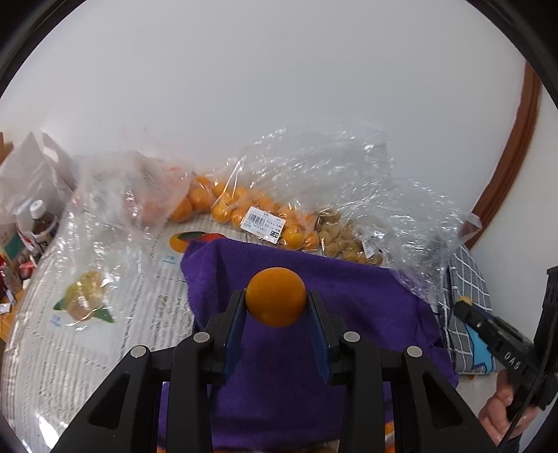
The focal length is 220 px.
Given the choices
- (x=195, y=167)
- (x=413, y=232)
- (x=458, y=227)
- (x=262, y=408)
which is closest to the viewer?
(x=262, y=408)

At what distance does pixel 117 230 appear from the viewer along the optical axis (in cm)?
19.7

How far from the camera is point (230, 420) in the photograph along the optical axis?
13.3cm

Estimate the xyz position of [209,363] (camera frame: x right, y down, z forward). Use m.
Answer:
(-0.024, 0.044, 0.066)

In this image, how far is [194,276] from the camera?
0.205 meters

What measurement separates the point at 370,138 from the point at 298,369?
0.937 ft

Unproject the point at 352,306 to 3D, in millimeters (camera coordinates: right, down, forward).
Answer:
(104, 86, 266)

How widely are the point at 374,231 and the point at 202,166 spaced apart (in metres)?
0.303

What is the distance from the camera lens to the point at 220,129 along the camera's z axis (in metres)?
0.314

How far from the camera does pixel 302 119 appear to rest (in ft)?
1.032

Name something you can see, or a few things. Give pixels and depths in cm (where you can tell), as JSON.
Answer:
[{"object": "white wall", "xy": [279, 87], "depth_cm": 27.5}, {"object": "white price label", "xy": [263, 225], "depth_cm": 30.5}, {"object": "table", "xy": [70, 348]}, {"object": "small orange fruit", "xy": [276, 296], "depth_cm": 10.5}, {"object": "purple cloth", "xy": [349, 314], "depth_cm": 25.7}]

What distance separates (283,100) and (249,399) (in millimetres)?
395

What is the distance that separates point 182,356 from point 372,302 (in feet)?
0.936

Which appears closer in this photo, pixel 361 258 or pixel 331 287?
pixel 331 287

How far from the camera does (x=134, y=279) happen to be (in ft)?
0.680

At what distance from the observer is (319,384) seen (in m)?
0.182

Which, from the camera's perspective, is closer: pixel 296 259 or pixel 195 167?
pixel 296 259

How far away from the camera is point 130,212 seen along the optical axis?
0.208 meters
